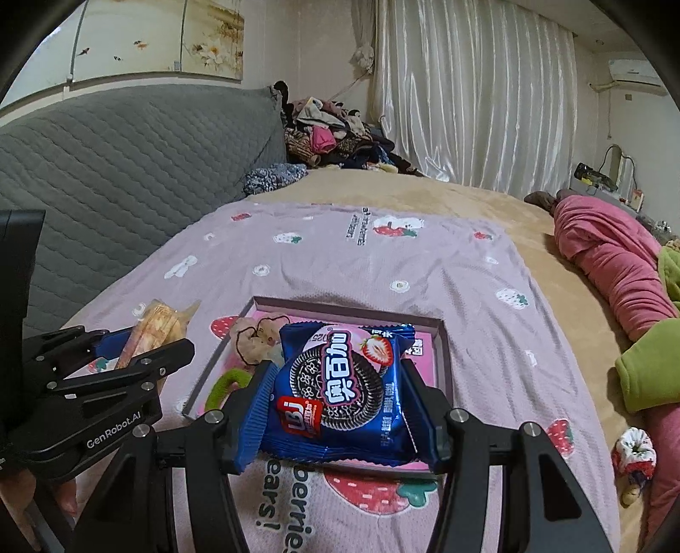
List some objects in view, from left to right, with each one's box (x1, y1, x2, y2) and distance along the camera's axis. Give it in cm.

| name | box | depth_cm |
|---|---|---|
| pink blanket | [74, 201, 620, 553] | 31.9 |
| pink shallow box | [182, 297, 453, 478] | 34.8 |
| green hair tie | [205, 368, 252, 412] | 28.0 |
| pile of clothes | [274, 81, 424, 177] | 146.0 |

